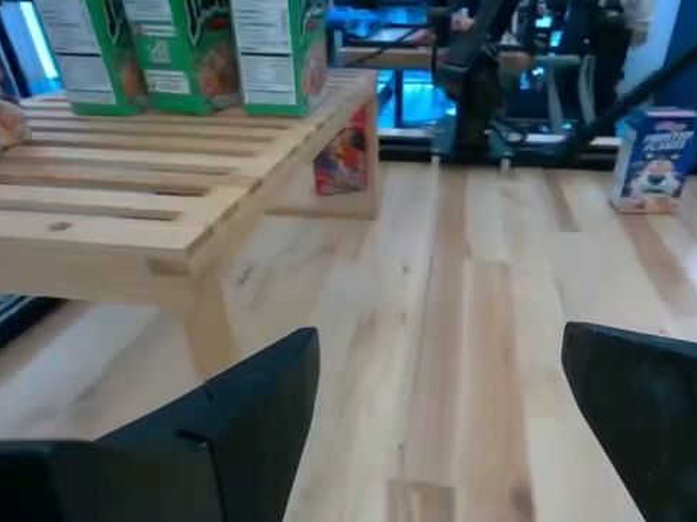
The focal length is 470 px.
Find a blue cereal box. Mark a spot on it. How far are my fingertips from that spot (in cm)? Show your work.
Where the fingertips would meet: at (439, 348), depth ≈ 11.0 cm
Blue cereal box: at (658, 152), depth ≈ 55.5 cm
Ahead = object depth - fingertip depth = 55.5 - 11.0 = 44.5 cm
Right of the fingertips ≈ 30.2 cm
Down from the fingertips ≈ -15.4 cm
Total distance = √(ahead² + right² + down²) = √(44.5² + 30.2² + (-15.4)²) = 55.9 cm
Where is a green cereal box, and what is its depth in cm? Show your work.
Position in the image: (87, 28)
Edge pixels: (58, 65), (131, 42)
Apparent size = √((131 - 58)² + (65 - 42)²) = 77 px
Real size ≈ 5.3 cm
Depth = focal length · real size / apparent size = 470 · 5.3 / 77 = 32.4 cm
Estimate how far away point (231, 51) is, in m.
0.329
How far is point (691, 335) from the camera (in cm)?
39.6
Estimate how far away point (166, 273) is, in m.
0.175
